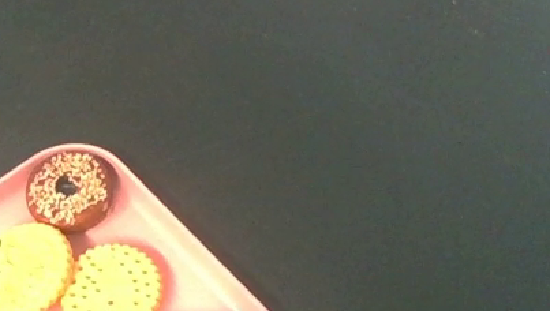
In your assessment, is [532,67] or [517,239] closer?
[517,239]

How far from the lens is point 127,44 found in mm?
371

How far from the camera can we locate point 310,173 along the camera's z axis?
1.098 ft

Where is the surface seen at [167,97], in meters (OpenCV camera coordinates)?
(-0.066, -0.035, 0.352)

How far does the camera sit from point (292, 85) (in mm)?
367

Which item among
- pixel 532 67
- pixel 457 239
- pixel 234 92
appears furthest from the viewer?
pixel 532 67

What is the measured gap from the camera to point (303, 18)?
40.0 cm

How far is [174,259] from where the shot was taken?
295 millimetres

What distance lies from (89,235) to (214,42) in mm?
153

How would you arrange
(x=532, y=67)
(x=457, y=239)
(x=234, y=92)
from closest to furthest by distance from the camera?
(x=457, y=239)
(x=234, y=92)
(x=532, y=67)

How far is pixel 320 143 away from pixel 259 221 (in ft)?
0.203

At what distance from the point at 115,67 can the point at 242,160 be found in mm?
103

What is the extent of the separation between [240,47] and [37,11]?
0.140 metres

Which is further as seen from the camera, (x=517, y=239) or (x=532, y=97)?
(x=532, y=97)

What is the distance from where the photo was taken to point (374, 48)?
39.2 centimetres

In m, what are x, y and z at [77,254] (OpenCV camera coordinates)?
(-0.099, 0.049, 0.288)

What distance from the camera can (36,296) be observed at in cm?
26.3

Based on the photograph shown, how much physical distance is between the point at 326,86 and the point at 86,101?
0.147 metres

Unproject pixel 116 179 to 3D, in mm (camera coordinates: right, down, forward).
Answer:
(-85, 13, 309)

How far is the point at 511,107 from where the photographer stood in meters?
0.376

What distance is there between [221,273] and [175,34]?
0.170 metres

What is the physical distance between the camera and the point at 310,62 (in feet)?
1.244

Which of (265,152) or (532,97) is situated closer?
(265,152)
